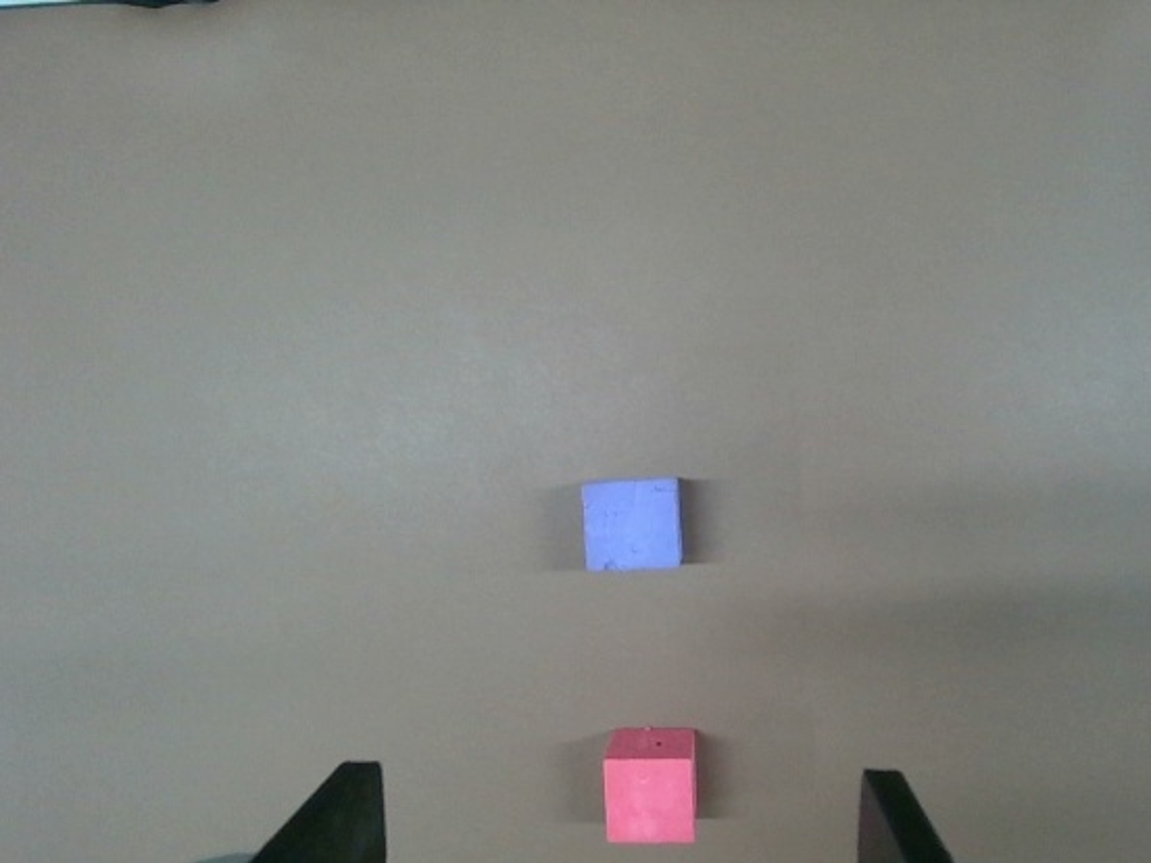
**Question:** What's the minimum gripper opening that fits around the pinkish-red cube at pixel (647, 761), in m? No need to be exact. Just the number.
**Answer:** 0.06

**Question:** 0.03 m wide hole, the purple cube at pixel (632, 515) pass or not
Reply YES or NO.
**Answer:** NO.

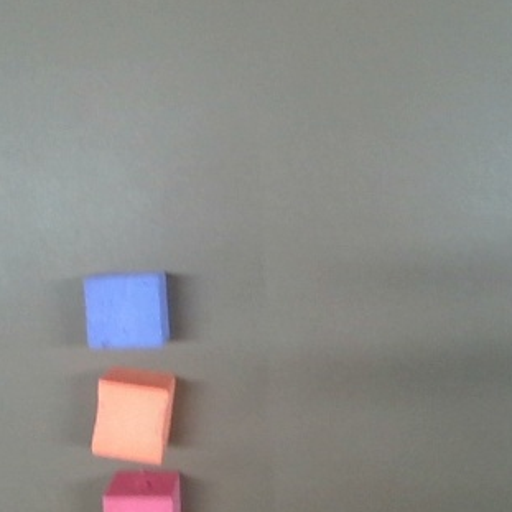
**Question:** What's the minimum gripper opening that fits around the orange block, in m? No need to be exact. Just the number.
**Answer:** 0.06

